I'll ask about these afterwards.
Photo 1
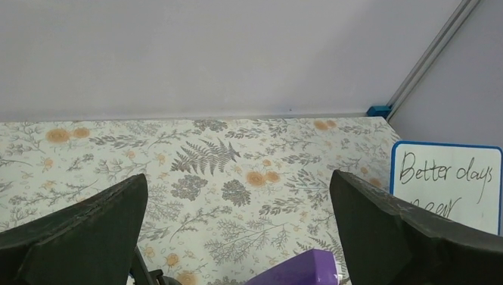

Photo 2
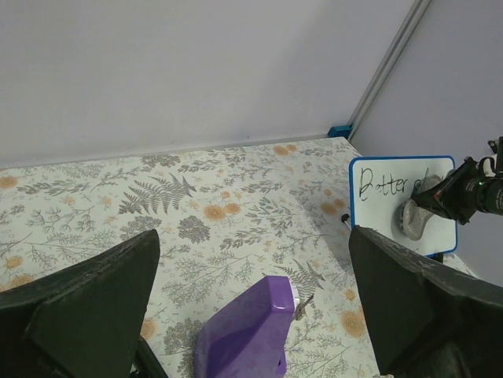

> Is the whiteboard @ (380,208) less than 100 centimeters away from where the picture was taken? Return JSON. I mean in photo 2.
{"value": true}
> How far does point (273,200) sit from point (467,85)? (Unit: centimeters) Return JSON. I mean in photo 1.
{"value_cm": 59.7}
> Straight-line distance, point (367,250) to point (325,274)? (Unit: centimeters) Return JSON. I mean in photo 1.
{"value_cm": 24.0}
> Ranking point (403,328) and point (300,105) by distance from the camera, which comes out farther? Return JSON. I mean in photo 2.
{"value": "point (300,105)"}
